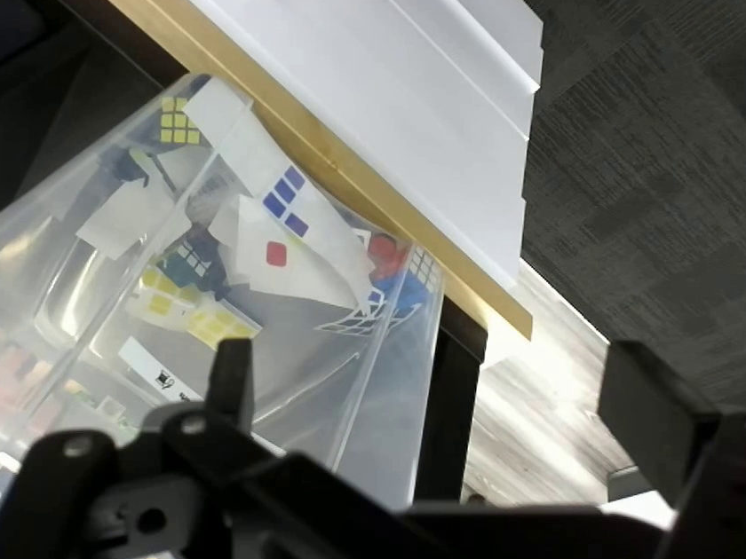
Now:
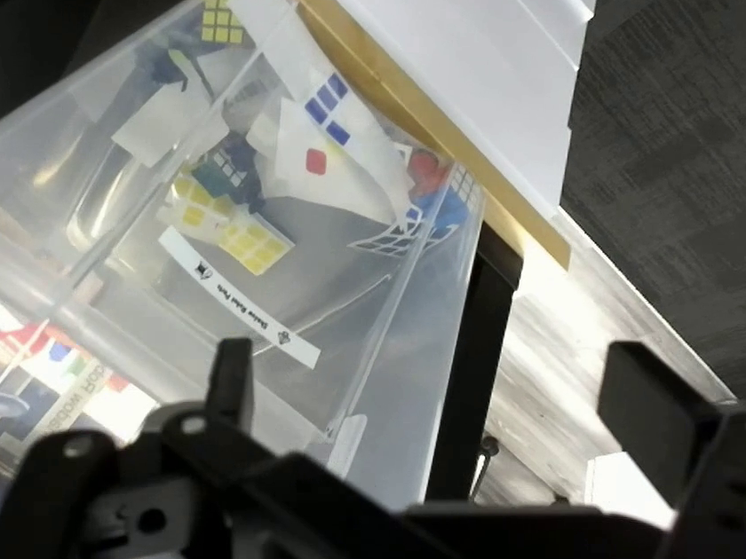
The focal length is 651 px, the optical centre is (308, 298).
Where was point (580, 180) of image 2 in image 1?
[542, 235]
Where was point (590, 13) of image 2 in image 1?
[536, 85]
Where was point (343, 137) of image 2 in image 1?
[301, 229]
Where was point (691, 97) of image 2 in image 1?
[640, 154]
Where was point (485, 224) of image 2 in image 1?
[447, 300]
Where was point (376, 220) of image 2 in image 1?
[339, 305]
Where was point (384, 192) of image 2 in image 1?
[345, 279]
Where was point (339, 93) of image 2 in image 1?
[296, 185]
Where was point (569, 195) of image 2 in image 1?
[533, 251]
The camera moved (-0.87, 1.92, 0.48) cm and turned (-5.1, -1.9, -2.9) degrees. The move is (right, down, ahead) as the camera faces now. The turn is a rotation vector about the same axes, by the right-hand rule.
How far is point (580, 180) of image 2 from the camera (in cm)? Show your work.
Match in image 1: (542, 235)
Lens distortion: small
With the camera's turn undone = (542, 235) rotated by (5.1, 1.9, 2.9) degrees = (574, 188)
Parallax in y = 188 - 180 = 8 px, too small to triangulate
Depth by eye ≈ 148.9 cm
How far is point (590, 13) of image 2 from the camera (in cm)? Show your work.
Match in image 1: (536, 85)
Lens distortion: small
With the camera's turn undone = (536, 85) rotated by (5.1, 1.9, 2.9) degrees = (581, 29)
Parallax in y = 29 - 13 = 16 px
Pixels from centre = 29 - 298 = -269 px
Depth = (focal length * move down - pixels from centre * move ahead) / parallax = (651 * 1.92 - (-269) * 0.48) / 16 = (1249.92 - (-129.12)) / 16 = 1379.04 / 16 = 86.2 cm
